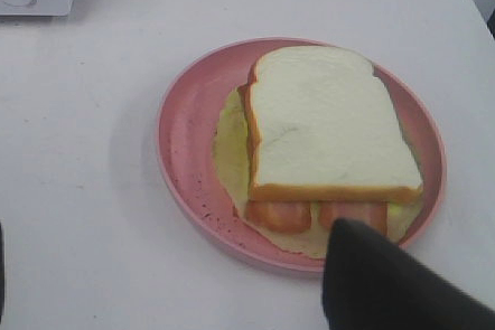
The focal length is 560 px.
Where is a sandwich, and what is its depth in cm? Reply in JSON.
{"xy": [311, 150], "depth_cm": 37.7}
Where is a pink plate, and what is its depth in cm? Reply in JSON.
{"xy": [194, 100], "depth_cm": 46.2}
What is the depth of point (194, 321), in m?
0.358
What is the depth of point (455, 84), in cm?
49.1
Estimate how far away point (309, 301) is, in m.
0.367
